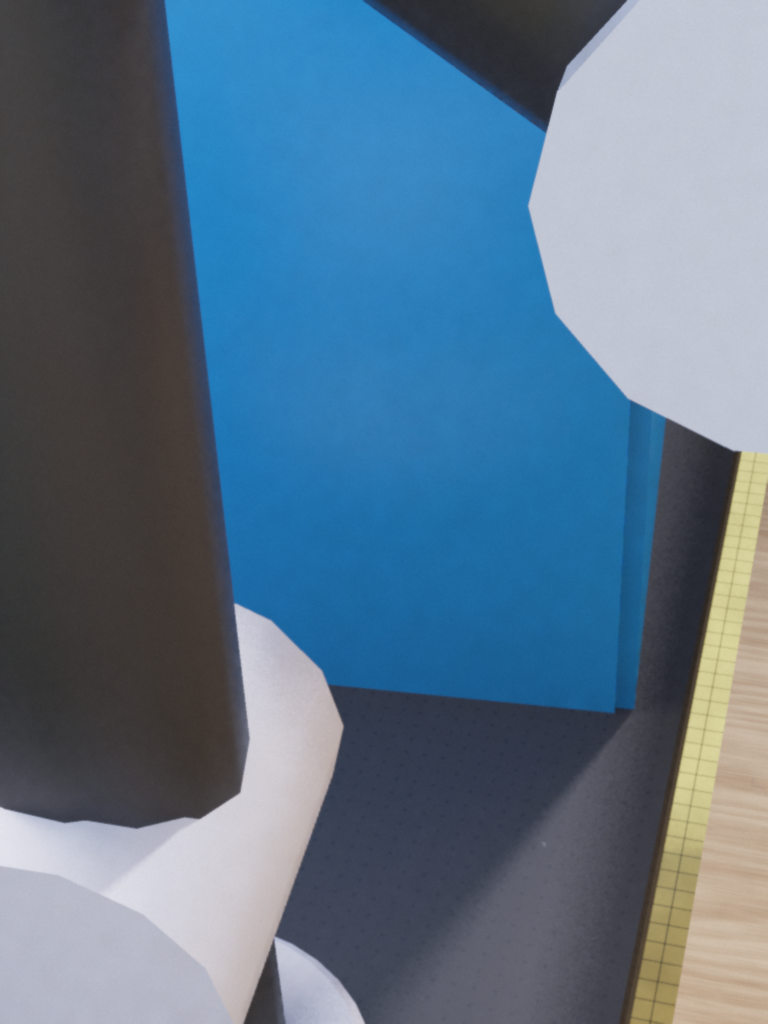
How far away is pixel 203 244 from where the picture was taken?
66.7 cm

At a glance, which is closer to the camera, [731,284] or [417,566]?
[731,284]

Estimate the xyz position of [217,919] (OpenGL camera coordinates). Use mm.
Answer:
(-44, -109, -469)

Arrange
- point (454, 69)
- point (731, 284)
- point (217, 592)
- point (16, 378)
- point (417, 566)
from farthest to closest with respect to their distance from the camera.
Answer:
point (417, 566) → point (454, 69) → point (217, 592) → point (16, 378) → point (731, 284)

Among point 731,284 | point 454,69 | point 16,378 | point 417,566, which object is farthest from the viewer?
point 417,566

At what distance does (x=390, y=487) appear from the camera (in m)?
0.723

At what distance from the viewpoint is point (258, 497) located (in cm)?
74.0

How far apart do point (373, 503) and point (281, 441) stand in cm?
4.7

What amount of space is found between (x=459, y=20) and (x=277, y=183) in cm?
32.6

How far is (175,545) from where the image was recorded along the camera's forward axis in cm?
42.5

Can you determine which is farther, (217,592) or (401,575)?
(401,575)

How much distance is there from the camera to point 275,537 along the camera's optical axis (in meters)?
0.752

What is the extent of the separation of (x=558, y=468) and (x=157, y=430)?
1.056ft

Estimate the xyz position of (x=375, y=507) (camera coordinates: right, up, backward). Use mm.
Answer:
(-4, 2, -732)

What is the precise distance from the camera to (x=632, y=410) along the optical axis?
682 mm

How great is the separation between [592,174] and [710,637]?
4.790ft

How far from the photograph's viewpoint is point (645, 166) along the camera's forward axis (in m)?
0.320

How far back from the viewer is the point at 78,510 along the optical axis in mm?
400

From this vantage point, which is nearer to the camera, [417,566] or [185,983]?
[185,983]

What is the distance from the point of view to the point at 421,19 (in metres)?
0.330

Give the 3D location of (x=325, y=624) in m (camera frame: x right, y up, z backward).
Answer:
(-0.026, -0.050, -0.778)

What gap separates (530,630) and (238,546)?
131 millimetres

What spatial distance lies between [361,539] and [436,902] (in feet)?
0.503
